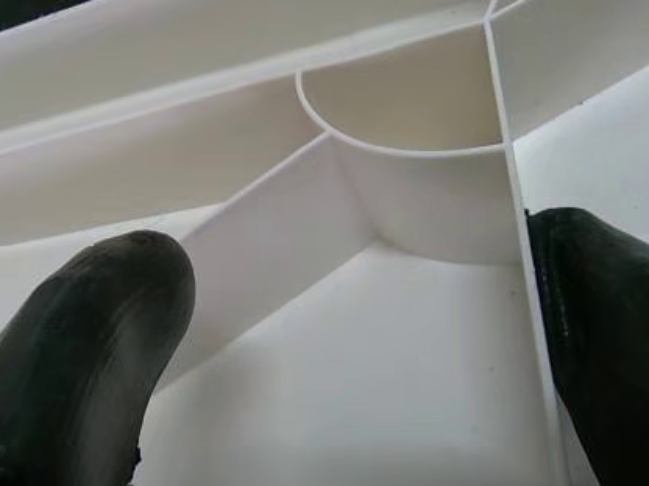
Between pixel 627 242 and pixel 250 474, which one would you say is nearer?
pixel 627 242

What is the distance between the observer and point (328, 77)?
5.36 inches

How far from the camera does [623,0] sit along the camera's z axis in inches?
4.67

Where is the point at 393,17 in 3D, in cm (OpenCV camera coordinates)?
(1.9, -6.1, 16.8)

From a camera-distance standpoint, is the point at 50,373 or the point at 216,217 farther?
the point at 216,217

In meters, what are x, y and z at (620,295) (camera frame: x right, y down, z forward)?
(0.033, 0.006, 0.072)

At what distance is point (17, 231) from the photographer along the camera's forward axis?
0.19 m

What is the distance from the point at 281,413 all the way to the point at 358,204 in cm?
4.5

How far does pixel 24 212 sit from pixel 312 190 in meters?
0.10

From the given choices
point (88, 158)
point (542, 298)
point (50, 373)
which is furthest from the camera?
point (88, 158)

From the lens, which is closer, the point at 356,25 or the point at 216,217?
the point at 216,217

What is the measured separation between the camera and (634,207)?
0.398ft

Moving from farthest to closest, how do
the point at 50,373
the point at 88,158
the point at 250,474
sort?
the point at 88,158 → the point at 250,474 → the point at 50,373

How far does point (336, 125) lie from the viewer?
0.14 meters

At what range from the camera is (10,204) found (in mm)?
182

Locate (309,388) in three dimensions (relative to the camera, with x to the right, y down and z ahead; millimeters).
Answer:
(-3, 30, 129)

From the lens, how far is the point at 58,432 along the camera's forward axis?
0.06 meters

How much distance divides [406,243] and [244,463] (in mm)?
56

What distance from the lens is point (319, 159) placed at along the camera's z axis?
0.405ft

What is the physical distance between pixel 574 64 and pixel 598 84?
1.1 cm

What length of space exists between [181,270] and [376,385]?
0.157ft

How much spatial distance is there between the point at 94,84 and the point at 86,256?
0.13m

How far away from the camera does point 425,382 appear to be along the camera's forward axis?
12.0 cm
